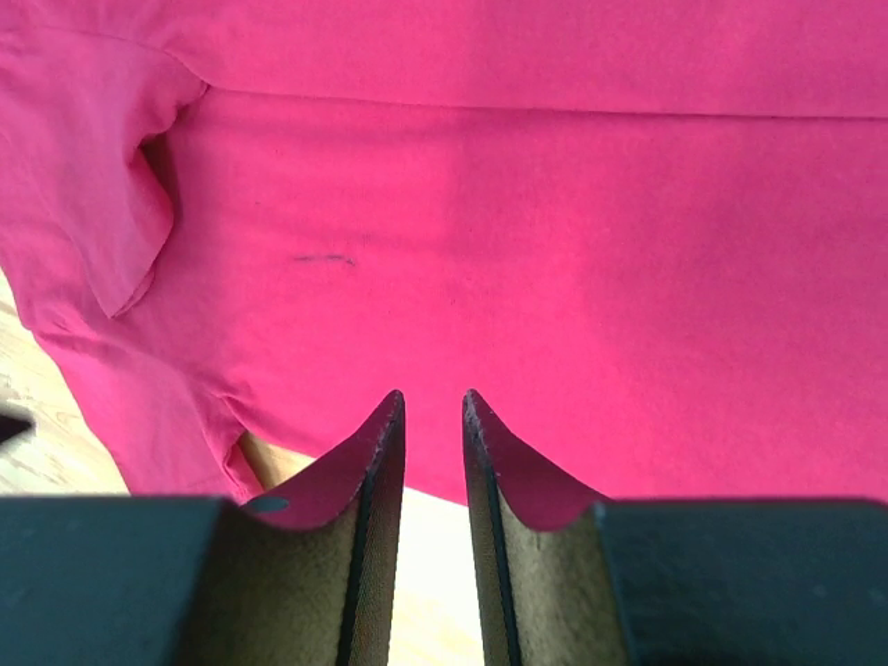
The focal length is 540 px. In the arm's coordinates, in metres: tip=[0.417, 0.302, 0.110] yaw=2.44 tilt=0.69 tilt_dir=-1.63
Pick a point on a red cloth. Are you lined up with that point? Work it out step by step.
Red cloth: at (602, 214)
Where the gripper would land if it went straight down: (530, 318)
Error right in the picture ≈ 0.025 m
Error up in the picture ≈ 0.045 m
Picture right, in the arm's axes = (cos(yaw), sin(yaw)) = (cos(2.44), sin(2.44)) = (-0.764, 0.645)
Picture up, in the arm's axes = (-sin(yaw), cos(yaw)) = (-0.645, -0.764)
Move = error right × picture right + error up × picture up = 0.025 × (-0.764, 0.645) + 0.045 × (-0.645, -0.764) = (-0.048, -0.018) m
Goal = tip + move = (0.417, 0.302) + (-0.048, -0.018) = (0.369, 0.284) m
Length of the move = √((-0.048)² + (-0.018)²) = 0.051 m
Lined up (within 0.02 m)? 0.051 ≥ 0.02, so no
